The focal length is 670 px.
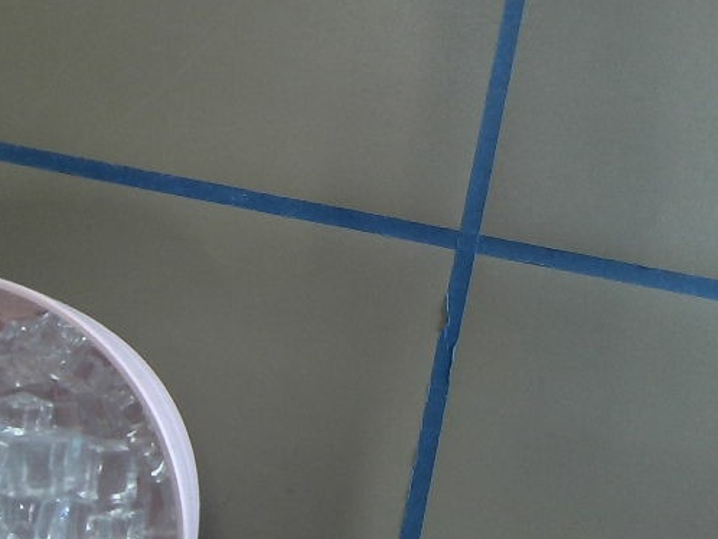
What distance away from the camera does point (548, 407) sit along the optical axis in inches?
13.01

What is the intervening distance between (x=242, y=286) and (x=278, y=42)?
0.427 ft

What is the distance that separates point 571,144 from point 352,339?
0.494 feet

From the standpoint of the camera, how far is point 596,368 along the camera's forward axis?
32.9cm

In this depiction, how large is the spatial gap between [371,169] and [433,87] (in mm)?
54

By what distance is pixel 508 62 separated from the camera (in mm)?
341

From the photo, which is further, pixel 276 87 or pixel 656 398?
pixel 276 87

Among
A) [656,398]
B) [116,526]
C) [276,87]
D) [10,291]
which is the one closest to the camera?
[10,291]

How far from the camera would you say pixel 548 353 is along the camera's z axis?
0.33m

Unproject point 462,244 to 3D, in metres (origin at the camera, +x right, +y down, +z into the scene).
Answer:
(0.053, -0.013, 0.338)

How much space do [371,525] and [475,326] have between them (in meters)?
0.11

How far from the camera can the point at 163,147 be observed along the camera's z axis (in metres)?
0.35

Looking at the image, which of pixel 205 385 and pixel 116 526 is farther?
pixel 205 385

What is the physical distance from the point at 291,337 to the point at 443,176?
0.11 metres

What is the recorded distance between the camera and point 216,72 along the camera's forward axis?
1.163 feet

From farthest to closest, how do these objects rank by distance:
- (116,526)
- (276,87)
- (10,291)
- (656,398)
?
(276,87) > (656,398) > (116,526) > (10,291)

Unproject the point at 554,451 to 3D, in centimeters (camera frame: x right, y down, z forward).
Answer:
(9.7, 9.0, 32.9)

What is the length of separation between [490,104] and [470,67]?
0.89 inches

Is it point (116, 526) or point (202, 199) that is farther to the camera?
point (202, 199)

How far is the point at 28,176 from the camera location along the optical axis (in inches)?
14.19

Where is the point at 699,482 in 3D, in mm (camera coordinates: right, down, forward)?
(167, 104, 322)

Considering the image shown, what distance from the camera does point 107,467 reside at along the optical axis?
0.978ft

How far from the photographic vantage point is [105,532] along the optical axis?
293 mm
